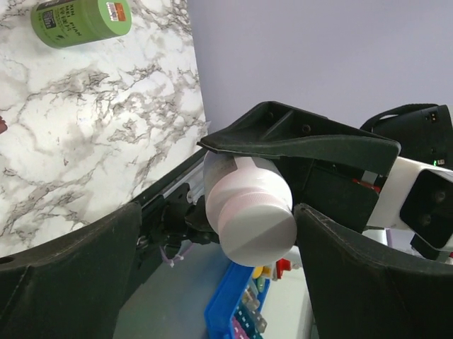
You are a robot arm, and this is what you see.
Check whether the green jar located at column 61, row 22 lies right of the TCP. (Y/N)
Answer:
N.
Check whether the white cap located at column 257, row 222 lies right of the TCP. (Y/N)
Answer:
Y.
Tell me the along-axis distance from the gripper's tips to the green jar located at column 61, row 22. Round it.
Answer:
24 centimetres or so.
